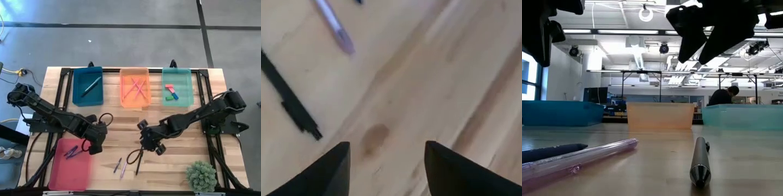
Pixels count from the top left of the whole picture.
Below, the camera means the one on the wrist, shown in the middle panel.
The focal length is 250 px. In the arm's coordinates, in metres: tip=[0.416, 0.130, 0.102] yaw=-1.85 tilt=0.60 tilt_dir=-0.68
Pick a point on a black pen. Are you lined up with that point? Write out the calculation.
Black pen: at (263, 62)
Going straight down, the gripper lands at: (346, 153)
Gap right in the image ≈ -0.070 m
Gap up in the image ≈ 0.070 m
Image right, in the arm's axes = (cos(yaw), sin(yaw)) = (cos(-1.85), sin(-1.85)) = (-0.276, -0.961)
Image up, in the arm's axes = (-sin(yaw), cos(yaw)) = (0.961, -0.276)
Move = gap right × image right + gap up × image up = -0.070 × (-0.276, -0.961) + 0.070 × (0.961, -0.276) = (0.087, 0.048) m
Target = tip + move = (0.416, 0.130) + (0.087, 0.048) = (0.503, 0.178) m
Length of the move = √(0.087² + 0.048²) = 0.099 m
Lined up (within 0.02 m)? 0.099 ≥ 0.02, so no
